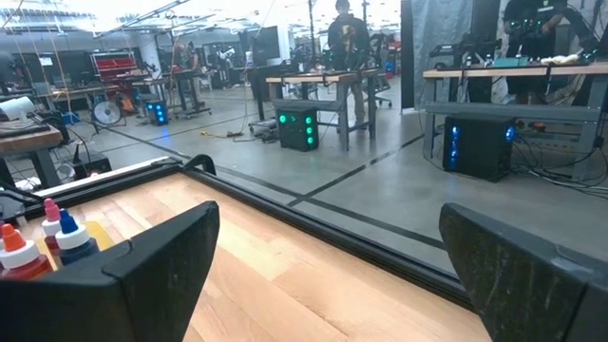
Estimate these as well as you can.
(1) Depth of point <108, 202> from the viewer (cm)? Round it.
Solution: The camera is 63 cm from point <108, 202>.
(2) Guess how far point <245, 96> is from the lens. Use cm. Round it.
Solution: I'd estimate 511 cm.
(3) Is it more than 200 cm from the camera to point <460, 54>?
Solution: yes
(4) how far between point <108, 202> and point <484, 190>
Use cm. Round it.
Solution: Looks like 236 cm.
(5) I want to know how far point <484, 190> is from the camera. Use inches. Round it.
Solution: Roughly 88 in from the viewpoint.
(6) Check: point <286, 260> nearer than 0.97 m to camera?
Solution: yes
